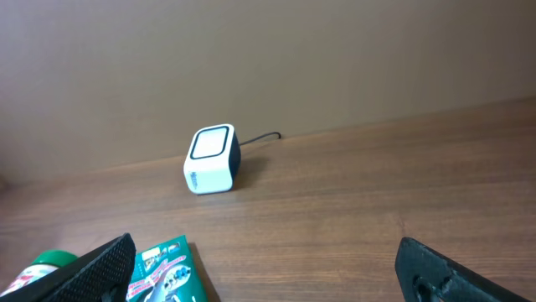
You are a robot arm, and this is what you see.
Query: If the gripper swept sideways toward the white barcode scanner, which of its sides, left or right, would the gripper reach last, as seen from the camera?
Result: Left.
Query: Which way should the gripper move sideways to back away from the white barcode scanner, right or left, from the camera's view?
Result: Right.
